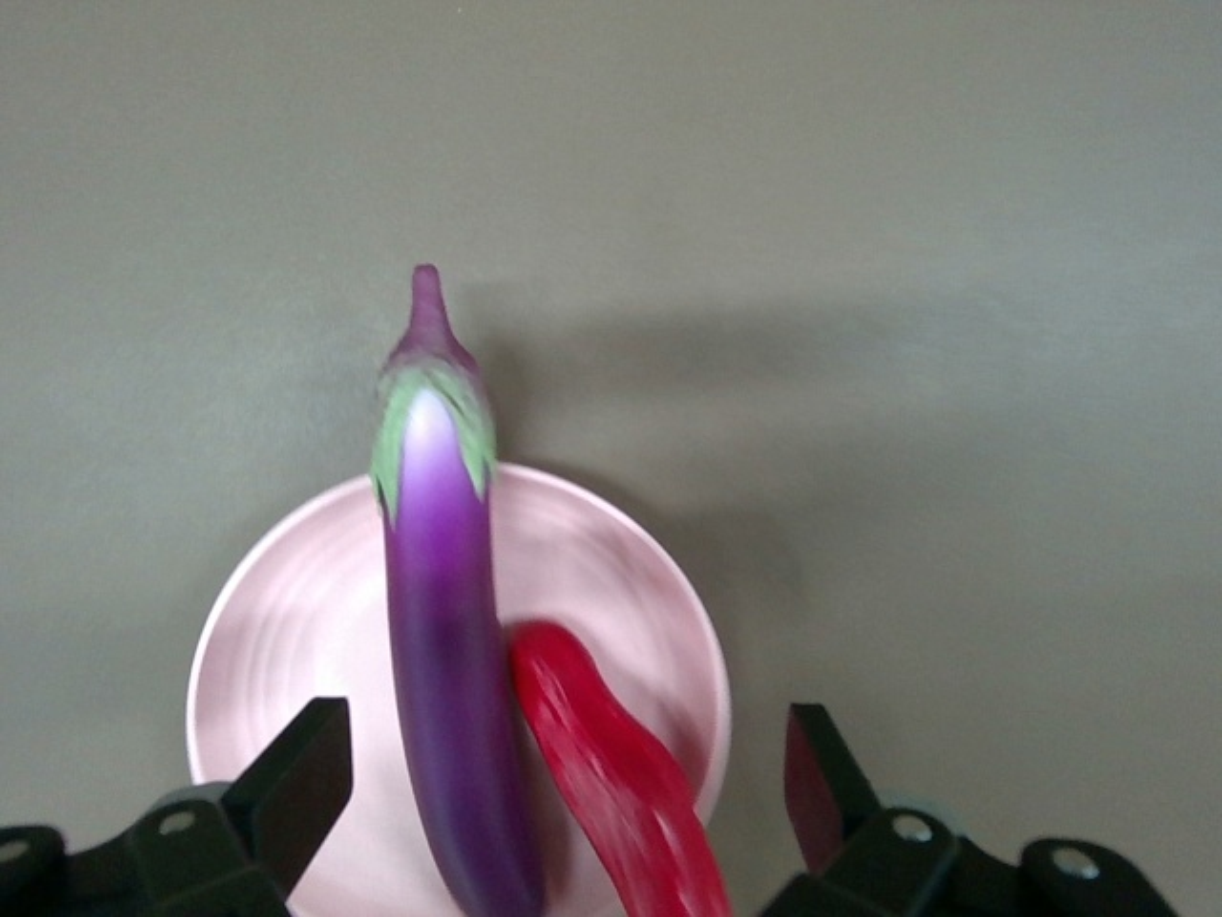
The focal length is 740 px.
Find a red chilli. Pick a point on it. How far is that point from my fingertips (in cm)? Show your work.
Where the fingertips would meet: at (570, 746), depth ≈ 16.4 cm
Red chilli: at (625, 788), depth ≈ 25.2 cm
Forward = object depth − fingertip depth = 25.2 − 16.4 = 8.8 cm
Right of the fingertips ≈ 1.3 cm
Down from the fingertips ≈ 4.8 cm
Straight-line distance = √(forward² + right² + down²) = √(8.8² + 1.3² + 4.8²) = 10.1 cm
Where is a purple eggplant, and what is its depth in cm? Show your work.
Position in the image: (434, 449)
Edges: (389, 601), (493, 589)
Apparent span = √((493 − 389)² + (601 − 589)²) = 105 px
Physical span ≈ 3.3 cm
Distance = focal length × physical span / apparent span = 740 × 3.3 / 105 = 23.3 cm
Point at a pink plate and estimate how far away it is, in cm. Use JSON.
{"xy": [294, 631], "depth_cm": 28.7}
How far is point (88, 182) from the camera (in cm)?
27.4
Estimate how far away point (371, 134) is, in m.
0.28
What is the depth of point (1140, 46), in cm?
30.1
